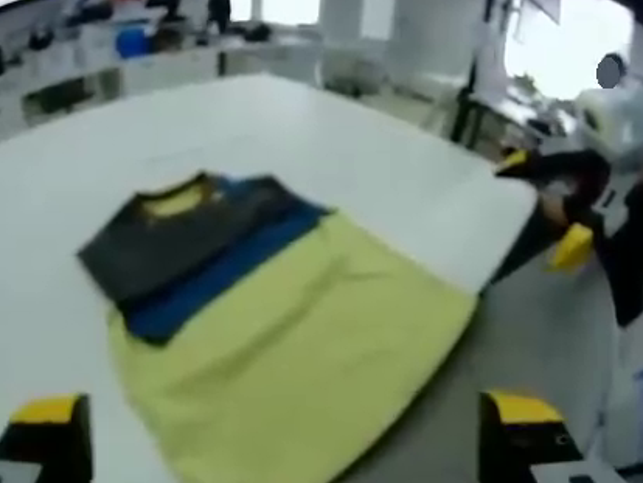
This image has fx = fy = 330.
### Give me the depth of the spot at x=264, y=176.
I'd estimate 53.3 cm.

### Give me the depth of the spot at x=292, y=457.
I'd estimate 21.9 cm.

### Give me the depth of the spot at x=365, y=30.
I'd estimate 371.0 cm.

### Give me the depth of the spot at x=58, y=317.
I'd estimate 27.3 cm.

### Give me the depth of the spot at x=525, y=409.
I'd estimate 7.9 cm.

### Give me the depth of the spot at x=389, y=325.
I'd estimate 34.2 cm.

